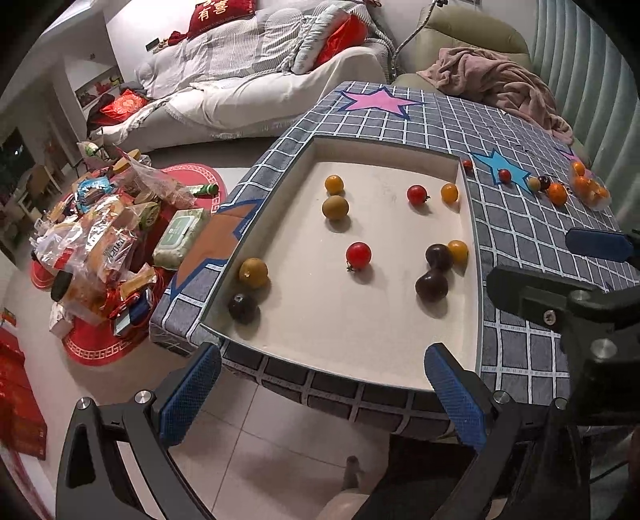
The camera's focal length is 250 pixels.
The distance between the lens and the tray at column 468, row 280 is 19.5 cm.
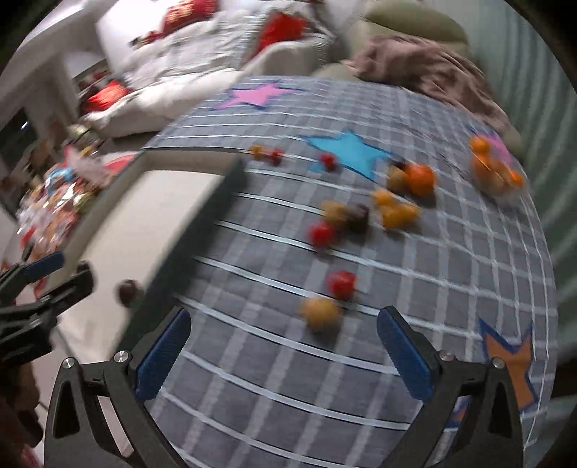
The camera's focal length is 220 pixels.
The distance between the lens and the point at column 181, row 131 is 37.6 cm.
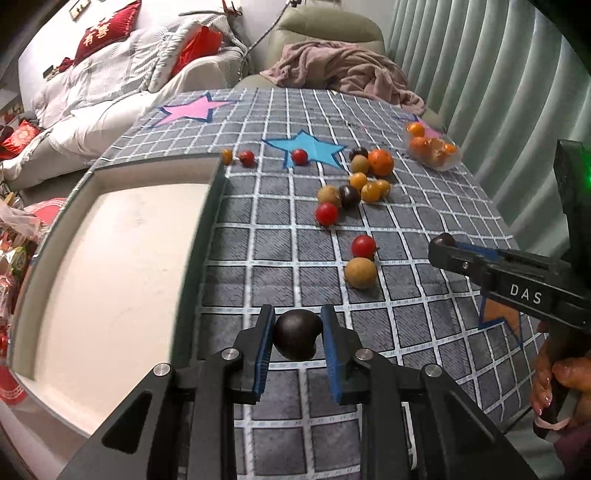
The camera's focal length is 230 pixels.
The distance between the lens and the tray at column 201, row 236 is 17.5 cm.
